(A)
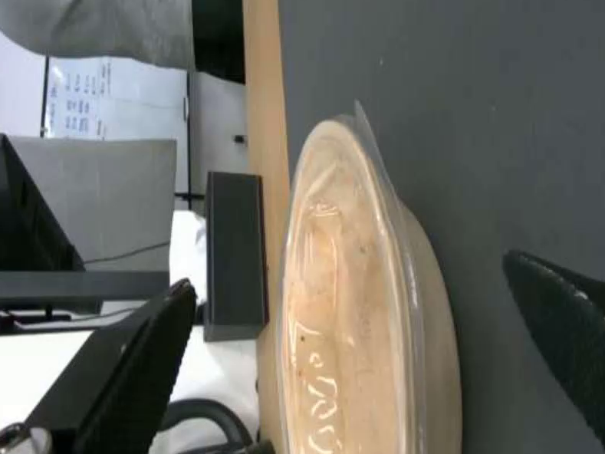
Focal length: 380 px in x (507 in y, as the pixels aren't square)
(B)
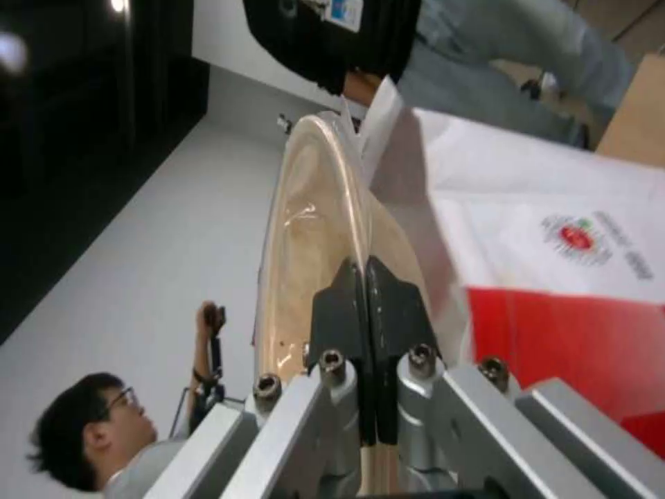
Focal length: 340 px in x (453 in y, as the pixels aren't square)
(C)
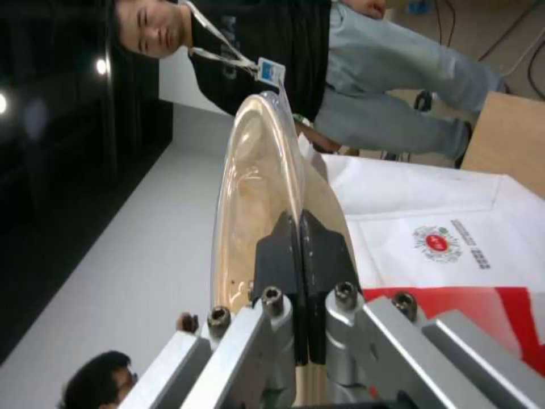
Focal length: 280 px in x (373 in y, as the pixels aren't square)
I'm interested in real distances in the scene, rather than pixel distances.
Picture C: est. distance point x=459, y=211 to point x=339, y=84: 83.1 centimetres.
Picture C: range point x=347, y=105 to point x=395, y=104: 21.1 centimetres.
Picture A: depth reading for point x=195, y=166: 300.6 centimetres.
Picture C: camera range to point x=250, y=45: 95.6 centimetres.
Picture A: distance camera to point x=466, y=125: 19.1 centimetres.
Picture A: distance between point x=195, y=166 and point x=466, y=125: 298.1 centimetres.
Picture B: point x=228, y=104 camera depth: 505.6 centimetres.
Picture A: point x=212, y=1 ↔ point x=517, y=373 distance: 124.9 centimetres.
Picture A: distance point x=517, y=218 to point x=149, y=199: 176.1 centimetres.
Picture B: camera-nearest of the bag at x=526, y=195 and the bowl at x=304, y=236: The bowl.
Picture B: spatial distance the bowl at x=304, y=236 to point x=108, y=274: 343.0 centimetres.
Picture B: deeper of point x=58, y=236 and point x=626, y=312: Point x=58, y=236.
